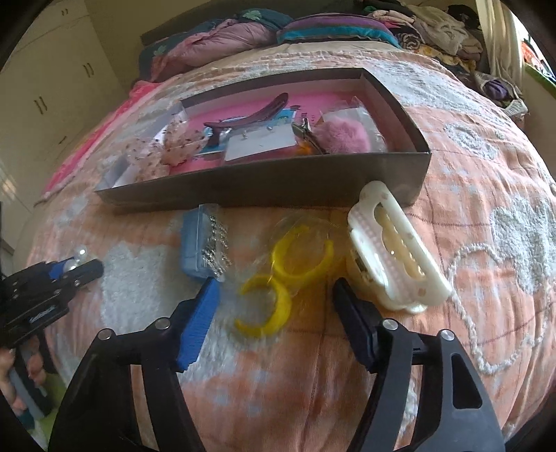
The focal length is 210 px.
Relative to the camera, the surface at [402, 67] sits at a depth of 33.0 centimetres.
The depth of the surface at [207, 187] is 13.9 centimetres.
Of the surface at [203, 75] and the surface at [424, 77], the one with the larger depth is the surface at [203, 75].
